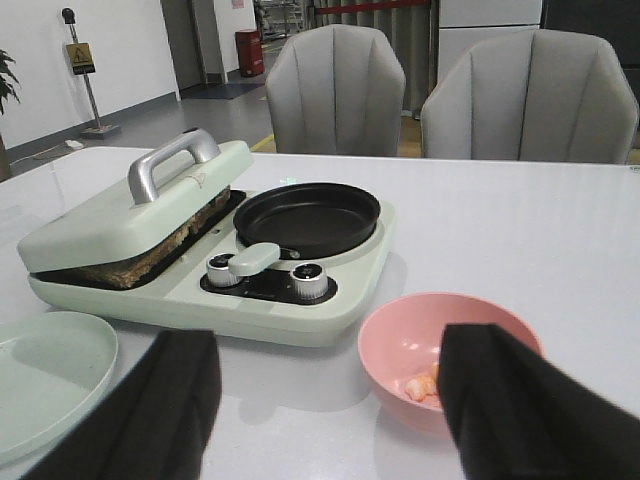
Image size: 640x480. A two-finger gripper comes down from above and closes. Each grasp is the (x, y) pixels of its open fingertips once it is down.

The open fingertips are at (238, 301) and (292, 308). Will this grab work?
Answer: No

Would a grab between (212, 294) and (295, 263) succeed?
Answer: Yes

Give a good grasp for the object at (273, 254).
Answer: [[217, 300], [293, 262]]

